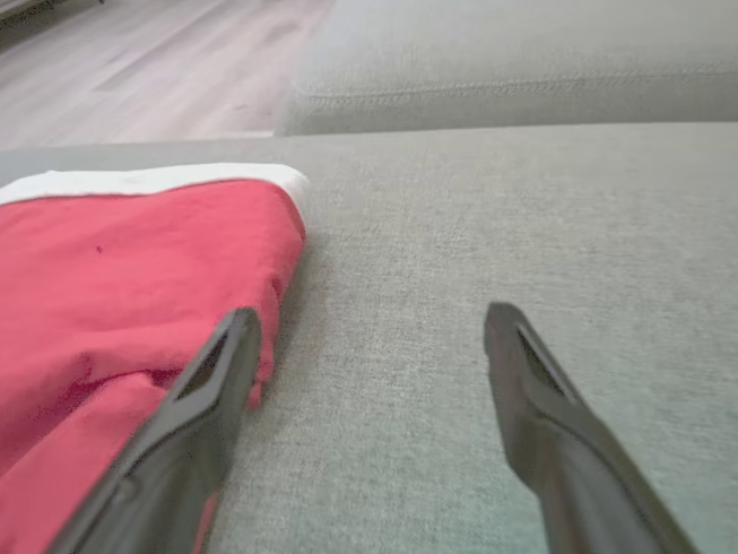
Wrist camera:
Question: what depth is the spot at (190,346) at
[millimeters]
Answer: 164 millimeters.

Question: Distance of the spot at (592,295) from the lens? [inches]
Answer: 8.0 inches.

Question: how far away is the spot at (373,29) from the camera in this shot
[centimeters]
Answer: 58.9 centimeters.

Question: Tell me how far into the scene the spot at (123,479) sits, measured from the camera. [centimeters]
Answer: 7.0 centimeters.

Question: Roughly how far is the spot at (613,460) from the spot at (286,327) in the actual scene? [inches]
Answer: 5.9 inches.

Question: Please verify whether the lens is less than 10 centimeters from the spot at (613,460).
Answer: Yep.

